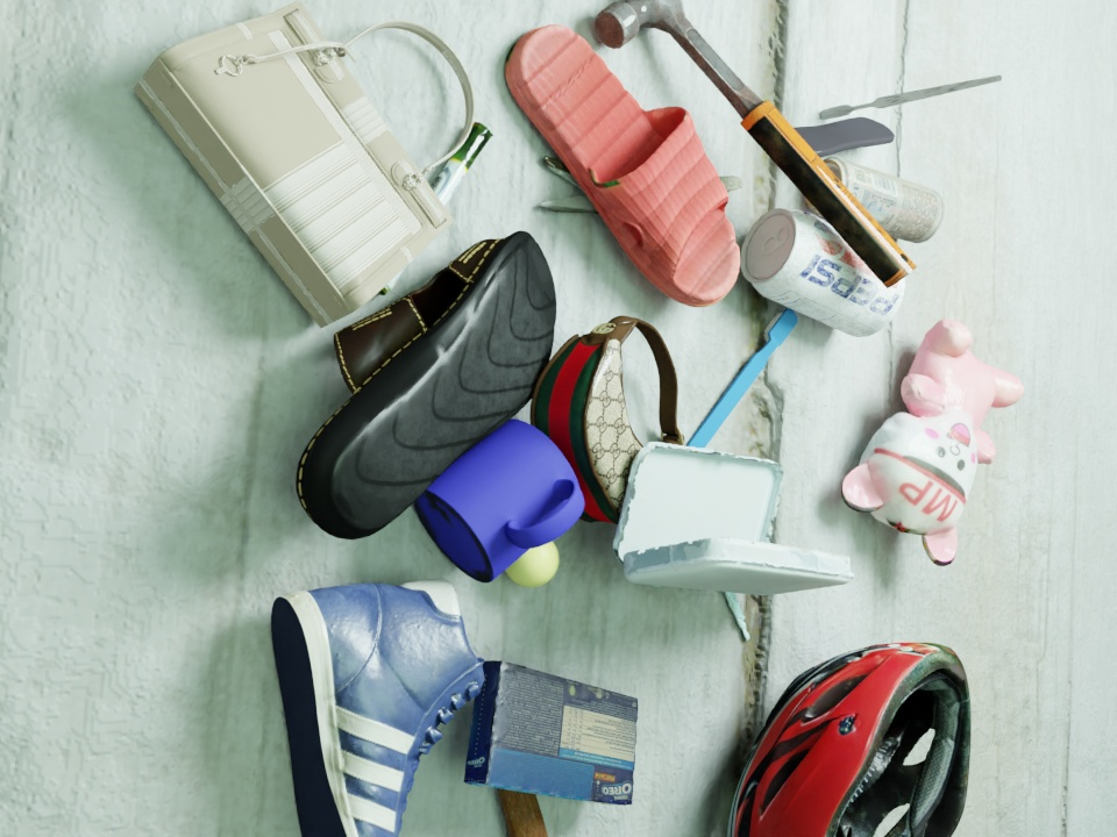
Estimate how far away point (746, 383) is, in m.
0.90
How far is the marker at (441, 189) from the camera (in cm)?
74.0
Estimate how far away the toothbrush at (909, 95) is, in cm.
90.9
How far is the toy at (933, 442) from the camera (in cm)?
100.0
